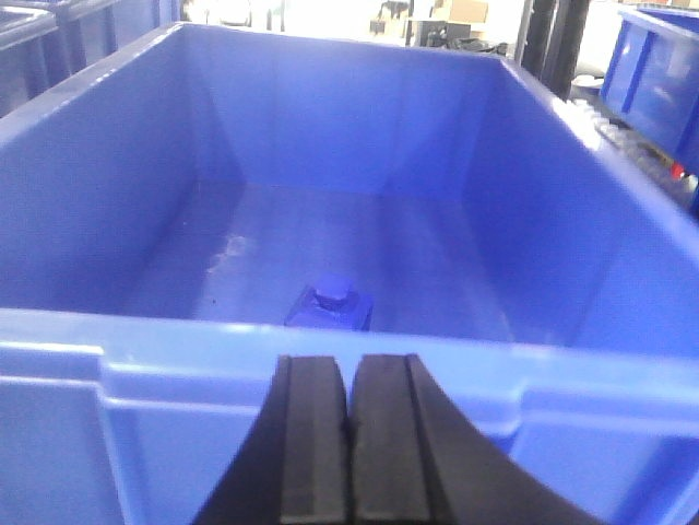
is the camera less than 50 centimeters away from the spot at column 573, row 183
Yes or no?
Yes
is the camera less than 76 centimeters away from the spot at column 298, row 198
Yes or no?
Yes
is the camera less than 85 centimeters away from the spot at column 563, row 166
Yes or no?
Yes
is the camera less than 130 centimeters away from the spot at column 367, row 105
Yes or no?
Yes
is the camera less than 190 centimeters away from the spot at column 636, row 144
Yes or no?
Yes
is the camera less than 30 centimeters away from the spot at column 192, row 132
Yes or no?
No
